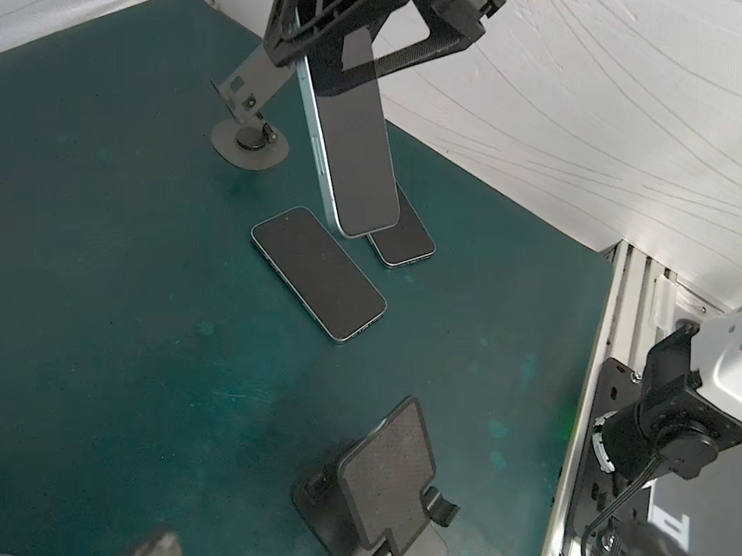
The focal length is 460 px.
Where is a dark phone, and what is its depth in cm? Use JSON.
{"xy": [297, 245], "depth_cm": 46.9}
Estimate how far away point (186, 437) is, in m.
0.350
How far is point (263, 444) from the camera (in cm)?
36.4
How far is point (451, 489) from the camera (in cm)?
39.0
